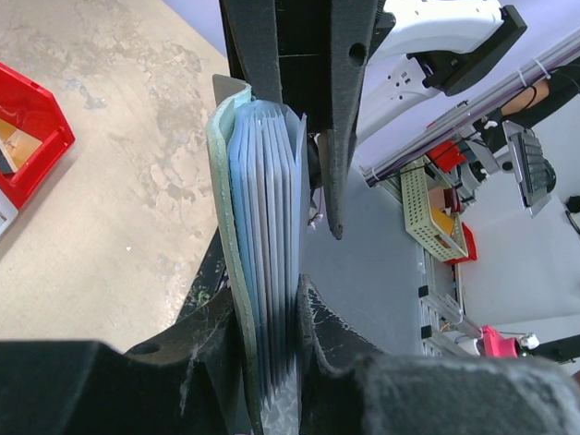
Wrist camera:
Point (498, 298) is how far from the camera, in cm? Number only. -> 262.2
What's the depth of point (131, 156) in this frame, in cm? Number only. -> 52.6
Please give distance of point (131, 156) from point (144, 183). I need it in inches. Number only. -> 1.8
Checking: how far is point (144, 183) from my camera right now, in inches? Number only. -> 20.5
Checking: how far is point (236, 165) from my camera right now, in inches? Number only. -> 3.3
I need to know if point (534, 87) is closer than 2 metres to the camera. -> yes
